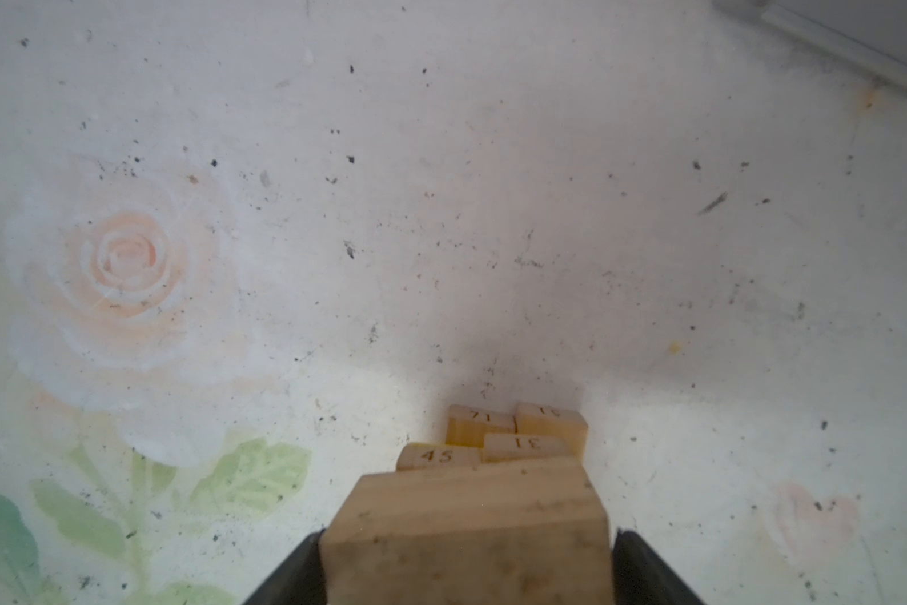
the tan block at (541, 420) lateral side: right
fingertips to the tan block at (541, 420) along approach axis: 4.6 centimeters
